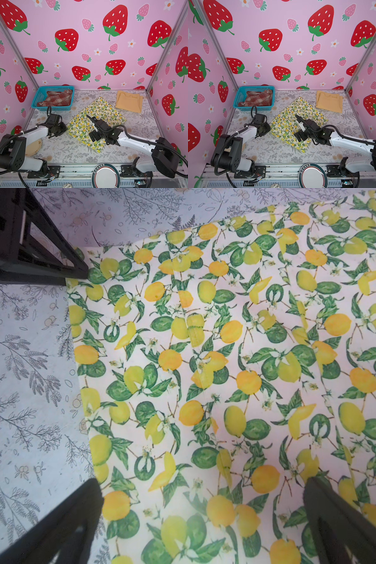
distance camera the lemon skirt located at (264, 351)
(in cm) Answer in a sentence.
Relative to the camera, the lemon skirt located at (264, 351) sits at a depth of 21.5 centimetres.
Lateral offset direction of the lemon skirt located at (264, 351) relative to the TCP: left or right? Answer in a sentence.
The lateral correction needed for the lemon skirt located at (264, 351) is to the right.
wrist cam: the lemon skirt located at (264, 351) above or below the jaws' center line, how far
(in cm) Answer in a sentence.
In the end effector frame, the vertical misalignment between the approach axis and the lemon skirt located at (264, 351) is 0.8 centimetres up.
